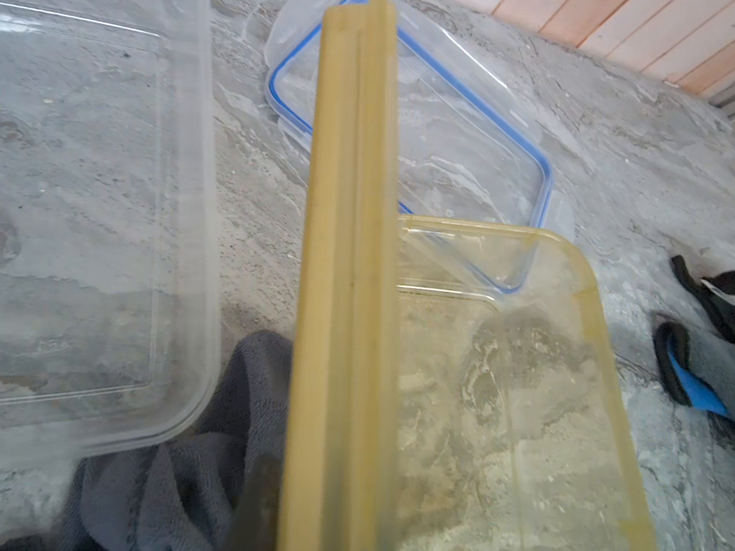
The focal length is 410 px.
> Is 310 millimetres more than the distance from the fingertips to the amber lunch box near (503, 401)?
yes
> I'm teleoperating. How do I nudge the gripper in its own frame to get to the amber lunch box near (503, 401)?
right: 128 millimetres, down: 121 millimetres, forward: 130 millimetres
